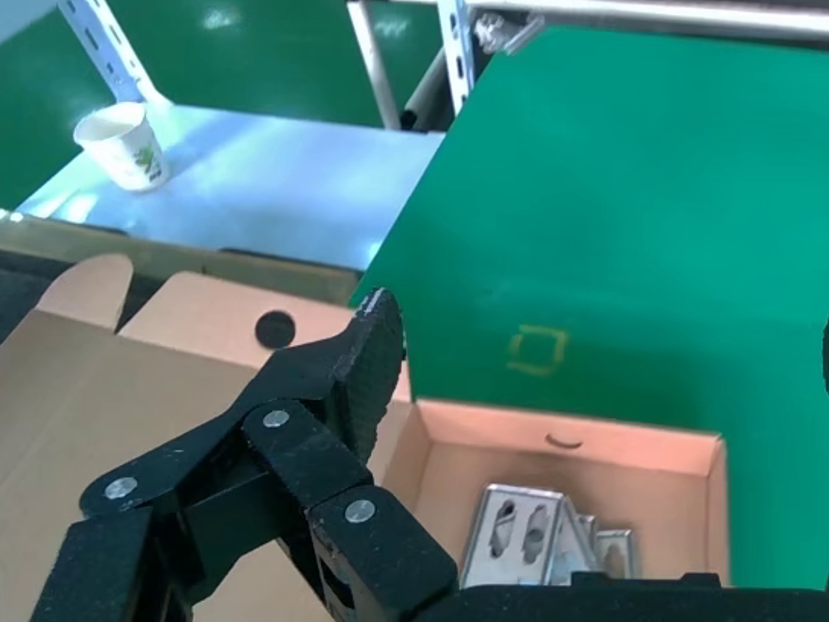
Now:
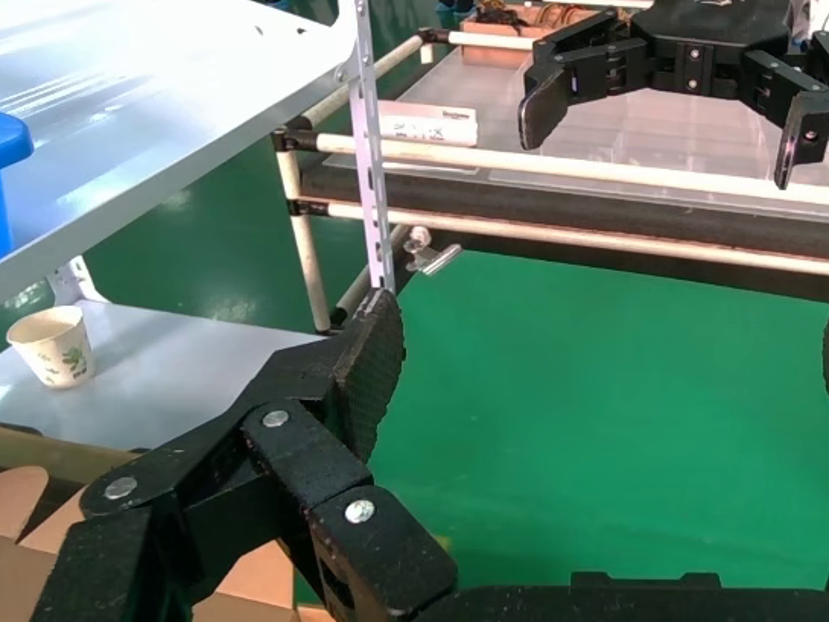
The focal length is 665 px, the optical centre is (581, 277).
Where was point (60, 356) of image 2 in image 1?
[131, 157]
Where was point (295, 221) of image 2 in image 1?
[353, 8]
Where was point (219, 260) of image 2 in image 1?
[279, 72]
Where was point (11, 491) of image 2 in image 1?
[98, 284]
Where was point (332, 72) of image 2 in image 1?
out of view
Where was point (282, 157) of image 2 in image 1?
out of view
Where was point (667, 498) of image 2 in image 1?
[808, 292]
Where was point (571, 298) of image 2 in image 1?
[679, 73]
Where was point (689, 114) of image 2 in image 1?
out of view
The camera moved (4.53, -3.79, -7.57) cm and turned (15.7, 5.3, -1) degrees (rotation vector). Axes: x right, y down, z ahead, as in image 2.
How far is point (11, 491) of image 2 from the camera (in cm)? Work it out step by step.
In image 1: (98, 284)
Lens distortion: small
With the camera's turn undone = (98, 284) rotated by (-15.7, -5.3, 1) degrees = (-29, 469)
Shift in x = -29 - 11 = -40 px
Pixels from centre = -29 - 581 = -610 px
Depth = (focal length * move right - pixels from centre * move ahead) / shift = (665 * 4.53 - (-610) * (-7.57)) / (-40) = (3012.45 - 4617.7) / (-40) = -1605.25 / (-40) = 40.1 cm
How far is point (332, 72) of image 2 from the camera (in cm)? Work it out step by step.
In image 1: out of view, so can't triangulate
Depth by eye ~ 57.3 cm
